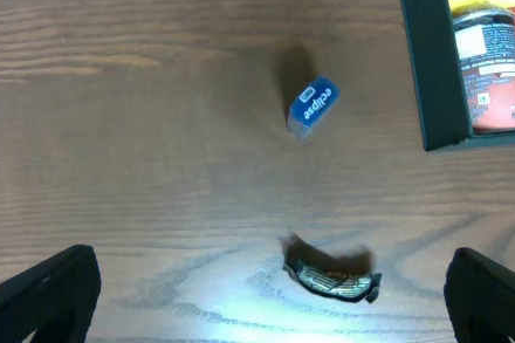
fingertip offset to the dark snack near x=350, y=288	Right by 6.7 cm / down by 17.6 cm / forward by 14.9 cm
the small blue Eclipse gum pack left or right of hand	Right
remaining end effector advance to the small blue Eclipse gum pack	19.4 cm
